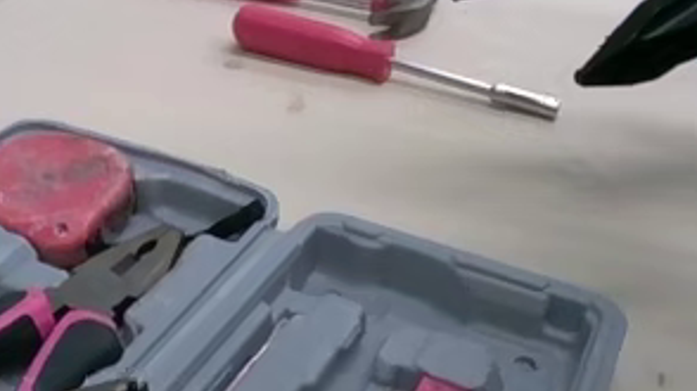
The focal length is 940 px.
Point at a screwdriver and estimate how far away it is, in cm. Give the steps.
Pixel: (266, 31)
Opposite edges: (233, 23), (557, 104)
Apparent span = √((557 − 233)² + (104 − 23)²) = 334 px
Actual span ≈ 16.8 cm
Distance = focal length × actual span ÷ apparent span = 940 × 16.8 ÷ 334 = 47.3 cm
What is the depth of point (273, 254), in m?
0.31
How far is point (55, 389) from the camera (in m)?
0.26
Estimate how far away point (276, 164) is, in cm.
39.7
